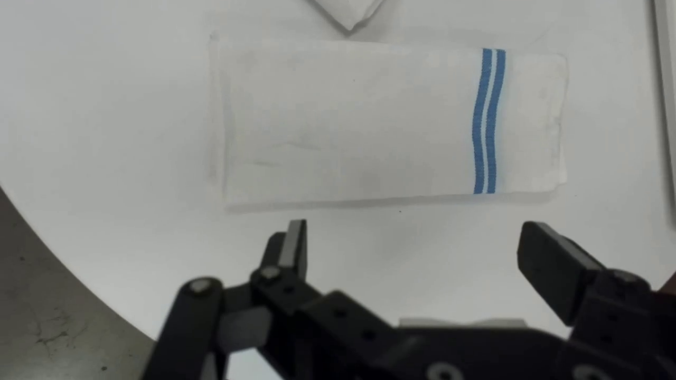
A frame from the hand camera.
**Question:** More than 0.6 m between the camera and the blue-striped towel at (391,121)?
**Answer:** no

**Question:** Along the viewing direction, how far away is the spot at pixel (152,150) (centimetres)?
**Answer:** approx. 31.0 cm

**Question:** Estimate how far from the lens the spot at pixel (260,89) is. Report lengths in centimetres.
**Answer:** approx. 32.3 cm

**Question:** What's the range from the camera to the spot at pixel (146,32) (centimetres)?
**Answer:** approx. 29.2 cm

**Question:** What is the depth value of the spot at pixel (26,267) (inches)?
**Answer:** approx. 40.1 in

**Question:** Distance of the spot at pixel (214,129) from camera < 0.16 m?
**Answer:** no

